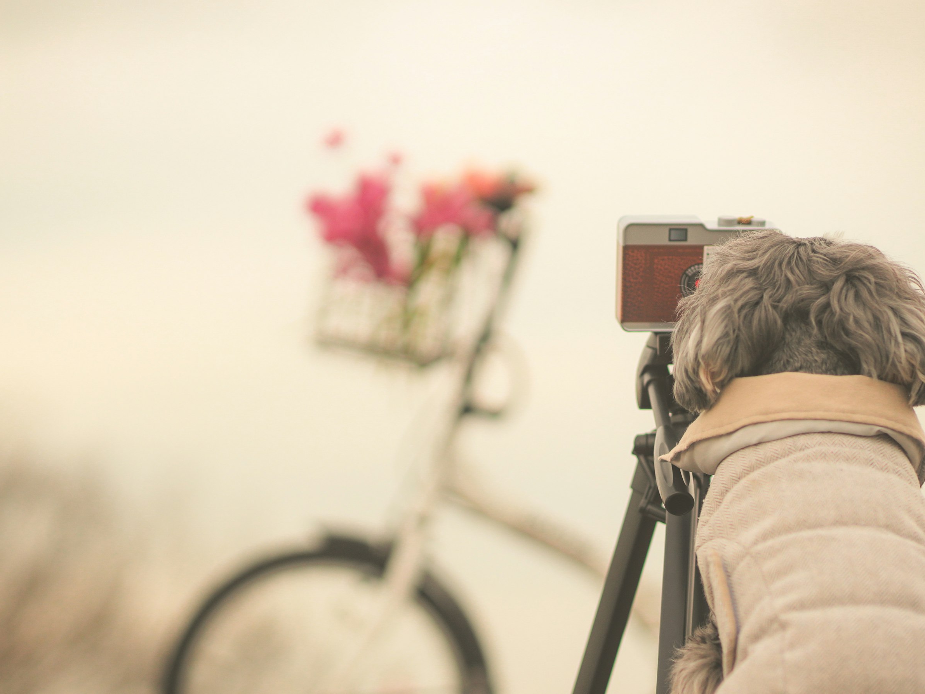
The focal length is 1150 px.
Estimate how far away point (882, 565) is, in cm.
63.0
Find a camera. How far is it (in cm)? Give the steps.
Pixel: (666, 264)
Edges: (617, 309), (757, 216)
Apparent span = √((757 − 617)² + (309 − 216)²) = 168 px
Physical span ≈ 11.7 cm
Distance from the camera = focal length × physical span / apparent span = 1150 × 11.7 / 168 = 80.1 cm
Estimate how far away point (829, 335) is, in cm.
70.2
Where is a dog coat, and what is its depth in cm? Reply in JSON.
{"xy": [836, 614], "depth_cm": 61.9}
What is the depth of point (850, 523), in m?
0.646
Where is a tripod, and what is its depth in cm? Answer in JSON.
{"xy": [612, 618], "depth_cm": 84.3}
